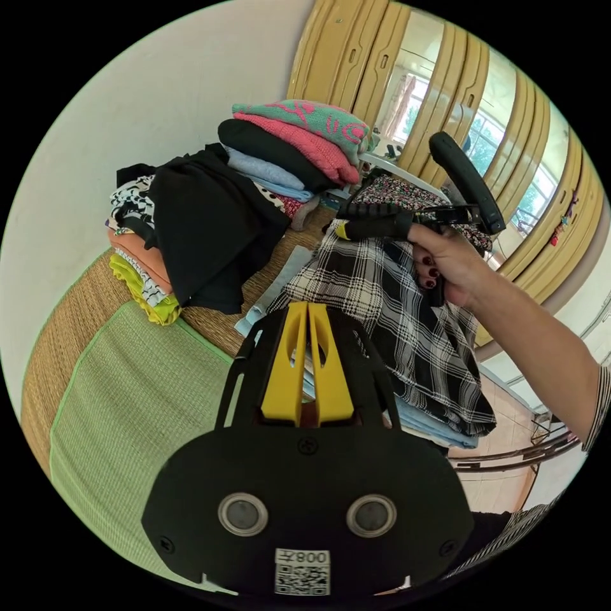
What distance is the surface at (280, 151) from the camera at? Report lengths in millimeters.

324 millimeters.

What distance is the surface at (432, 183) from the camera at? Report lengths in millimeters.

545 millimeters.

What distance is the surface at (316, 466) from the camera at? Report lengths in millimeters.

41 millimeters.

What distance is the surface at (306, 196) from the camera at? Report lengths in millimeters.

405 millimeters.

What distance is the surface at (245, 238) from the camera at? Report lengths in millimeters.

197 millimeters.

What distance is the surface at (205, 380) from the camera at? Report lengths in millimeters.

222 millimeters.

